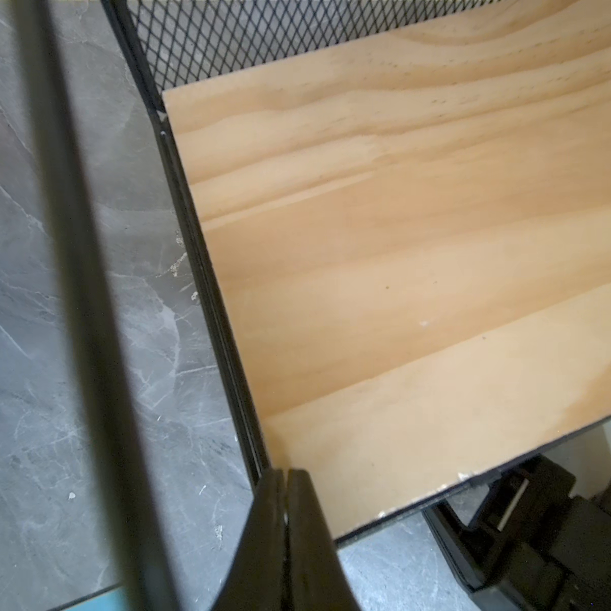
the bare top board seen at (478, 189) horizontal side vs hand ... right
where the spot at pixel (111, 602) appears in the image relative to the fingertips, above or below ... below
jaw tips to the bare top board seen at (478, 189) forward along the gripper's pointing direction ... 3 in
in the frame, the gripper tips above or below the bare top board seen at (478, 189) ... below
